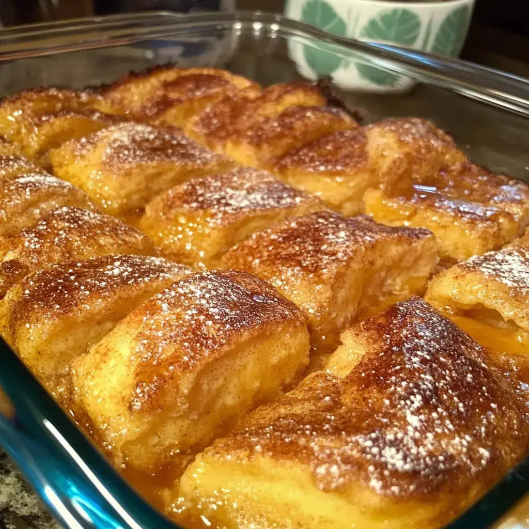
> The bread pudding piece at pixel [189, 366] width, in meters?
0.049 meters
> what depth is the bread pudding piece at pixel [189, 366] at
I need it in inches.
11.0 inches
